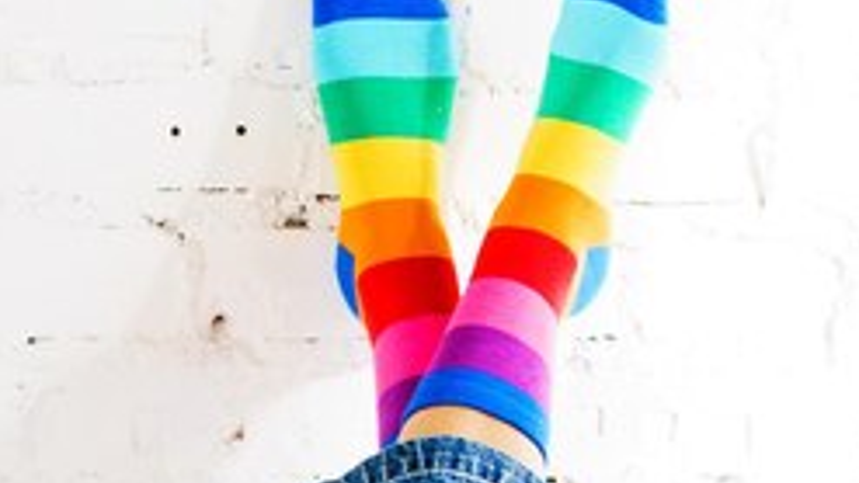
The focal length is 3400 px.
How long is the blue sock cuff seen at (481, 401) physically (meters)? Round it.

0.08 meters

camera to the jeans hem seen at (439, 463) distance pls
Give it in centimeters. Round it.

196 centimeters

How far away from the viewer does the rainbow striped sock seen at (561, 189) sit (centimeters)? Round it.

213 centimeters

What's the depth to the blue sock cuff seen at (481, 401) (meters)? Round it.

2.10 meters

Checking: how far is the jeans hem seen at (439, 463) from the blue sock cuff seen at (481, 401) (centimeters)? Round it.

14 centimeters

